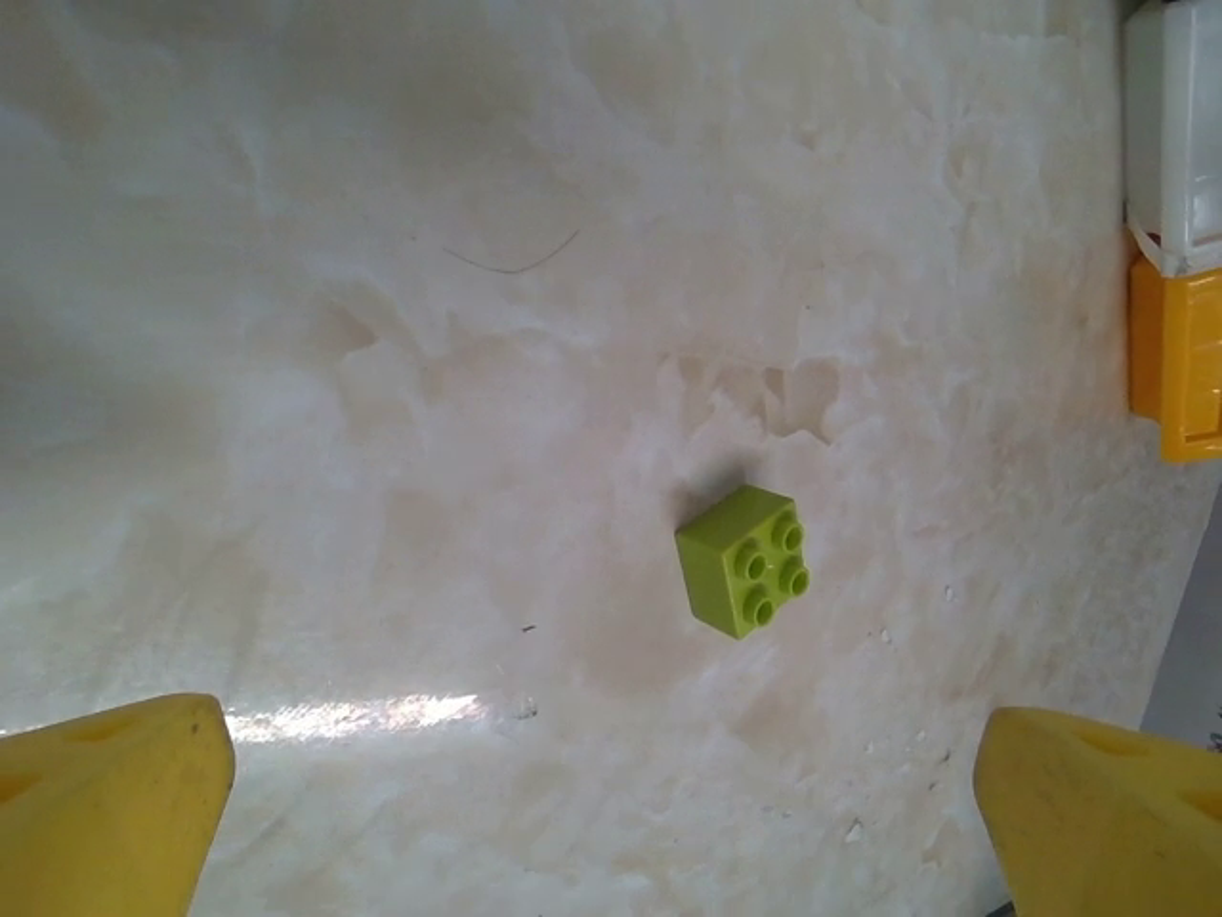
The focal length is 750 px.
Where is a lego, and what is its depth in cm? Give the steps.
Position in the image: (739, 549)
Opposite edges: (690, 599), (799, 524)
Span in pixels = sqrt((799 - 690)^2 + (599 - 524)^2) = 132 px
True span: about 3.9 cm
Distance = focal length * true span / span in pixels = 750 * 3.9 / 132 = 22.2 cm
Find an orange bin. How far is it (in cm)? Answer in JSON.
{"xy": [1173, 310], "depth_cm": 36.2}
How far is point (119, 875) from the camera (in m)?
0.074
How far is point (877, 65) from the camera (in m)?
0.228
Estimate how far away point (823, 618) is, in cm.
28.0
